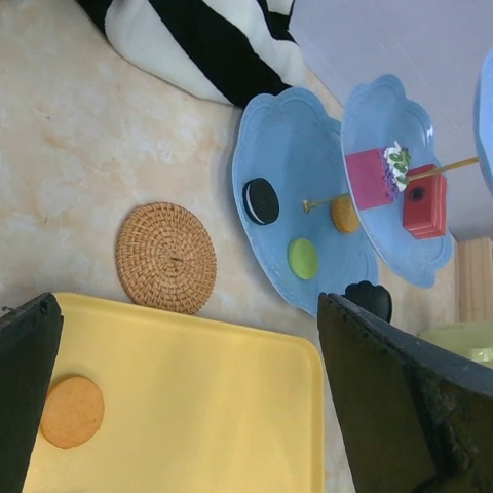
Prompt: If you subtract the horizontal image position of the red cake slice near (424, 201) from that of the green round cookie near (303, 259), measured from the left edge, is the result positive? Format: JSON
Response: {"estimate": "no"}

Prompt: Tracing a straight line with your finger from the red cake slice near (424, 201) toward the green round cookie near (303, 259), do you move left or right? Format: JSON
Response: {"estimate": "left"}

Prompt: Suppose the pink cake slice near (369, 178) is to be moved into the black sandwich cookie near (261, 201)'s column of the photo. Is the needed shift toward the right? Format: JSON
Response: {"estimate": "no"}

